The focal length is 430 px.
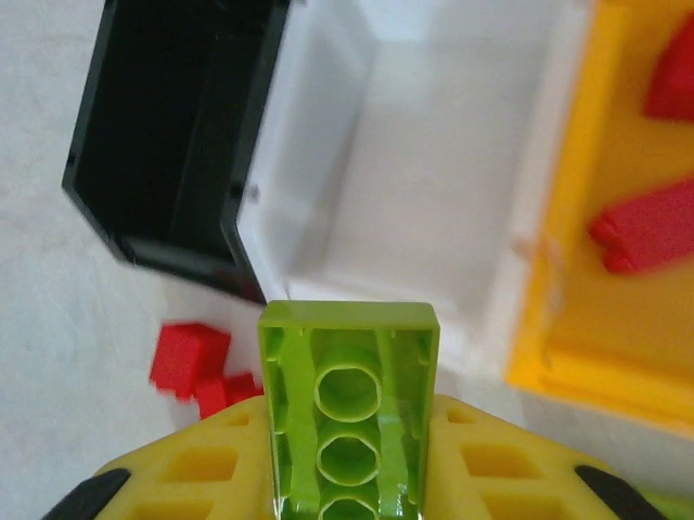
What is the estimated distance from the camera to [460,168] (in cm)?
23.3

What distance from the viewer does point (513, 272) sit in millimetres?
147

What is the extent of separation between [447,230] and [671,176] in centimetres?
10.5

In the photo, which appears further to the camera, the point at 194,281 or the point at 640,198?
the point at 194,281

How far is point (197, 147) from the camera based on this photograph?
299 millimetres

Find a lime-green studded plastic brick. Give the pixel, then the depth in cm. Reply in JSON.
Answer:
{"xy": [349, 358], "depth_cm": 7.3}

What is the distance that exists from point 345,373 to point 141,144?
0.245m

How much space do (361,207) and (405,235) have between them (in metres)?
0.031

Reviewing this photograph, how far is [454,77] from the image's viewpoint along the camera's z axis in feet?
0.777

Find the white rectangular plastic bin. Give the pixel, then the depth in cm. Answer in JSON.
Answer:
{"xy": [434, 184], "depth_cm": 23.7}

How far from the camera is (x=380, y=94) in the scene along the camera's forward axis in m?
0.252

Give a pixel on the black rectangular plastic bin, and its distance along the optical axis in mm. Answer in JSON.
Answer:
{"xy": [163, 130], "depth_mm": 278}

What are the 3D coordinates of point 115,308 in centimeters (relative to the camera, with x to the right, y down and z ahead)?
(-17.1, 3.5, 32.0)

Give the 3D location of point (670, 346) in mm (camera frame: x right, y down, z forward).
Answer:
(148, 38, 190)

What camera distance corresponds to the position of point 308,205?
224 mm

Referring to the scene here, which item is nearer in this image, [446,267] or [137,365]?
[446,267]

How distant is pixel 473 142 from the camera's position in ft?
0.758

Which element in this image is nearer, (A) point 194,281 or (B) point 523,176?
(B) point 523,176

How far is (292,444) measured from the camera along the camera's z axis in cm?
8.2

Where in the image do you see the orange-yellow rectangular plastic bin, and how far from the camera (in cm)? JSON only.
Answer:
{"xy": [553, 271], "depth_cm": 14.2}

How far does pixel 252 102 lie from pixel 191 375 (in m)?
0.159
